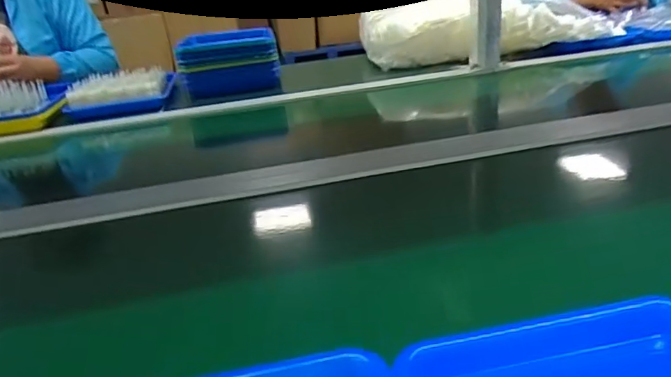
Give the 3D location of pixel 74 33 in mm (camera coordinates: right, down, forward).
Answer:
(-791, -471, 1589)

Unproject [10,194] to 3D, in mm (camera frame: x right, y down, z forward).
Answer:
(-1073, 20, 1732)

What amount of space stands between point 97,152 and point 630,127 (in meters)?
1.589

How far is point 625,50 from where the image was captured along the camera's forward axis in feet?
4.360

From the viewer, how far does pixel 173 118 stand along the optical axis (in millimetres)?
1235

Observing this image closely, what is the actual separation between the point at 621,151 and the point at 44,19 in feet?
5.501

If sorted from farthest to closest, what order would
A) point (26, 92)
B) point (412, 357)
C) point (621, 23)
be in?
point (621, 23) > point (26, 92) > point (412, 357)

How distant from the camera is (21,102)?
1250mm

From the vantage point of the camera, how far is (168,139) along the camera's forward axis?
1.298m

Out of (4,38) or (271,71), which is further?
(4,38)

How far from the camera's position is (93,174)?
170.8 cm

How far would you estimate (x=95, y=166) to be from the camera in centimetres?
168.6

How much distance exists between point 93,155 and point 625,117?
1583mm

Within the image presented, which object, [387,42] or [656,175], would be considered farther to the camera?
[656,175]

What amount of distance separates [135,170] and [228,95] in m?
0.728

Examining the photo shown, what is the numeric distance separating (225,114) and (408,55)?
479 mm

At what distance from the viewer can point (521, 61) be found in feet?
4.329

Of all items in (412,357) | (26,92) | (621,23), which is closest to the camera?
(412,357)

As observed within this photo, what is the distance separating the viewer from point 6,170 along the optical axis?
1600 millimetres

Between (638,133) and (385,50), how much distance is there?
2.435 feet

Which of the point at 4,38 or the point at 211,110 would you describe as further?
the point at 4,38

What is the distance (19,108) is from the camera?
1.243 meters

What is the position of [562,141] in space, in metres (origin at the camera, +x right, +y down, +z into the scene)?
(0.646, -0.134, 1.492)
